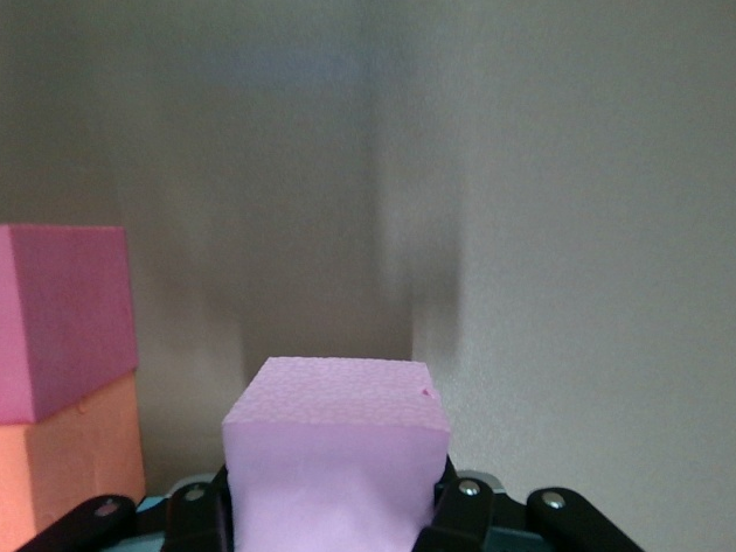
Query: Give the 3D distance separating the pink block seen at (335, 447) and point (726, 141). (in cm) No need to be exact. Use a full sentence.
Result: The distance separating the pink block seen at (335, 447) and point (726, 141) is roughly 19 centimetres.
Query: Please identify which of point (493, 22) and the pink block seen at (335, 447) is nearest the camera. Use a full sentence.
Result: In the comparison between point (493, 22) and the pink block seen at (335, 447), the closer to the camera is the pink block seen at (335, 447).
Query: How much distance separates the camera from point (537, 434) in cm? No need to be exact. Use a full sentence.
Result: The range from the camera to point (537, 434) is 19 centimetres.
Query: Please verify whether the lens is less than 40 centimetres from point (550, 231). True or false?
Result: True.
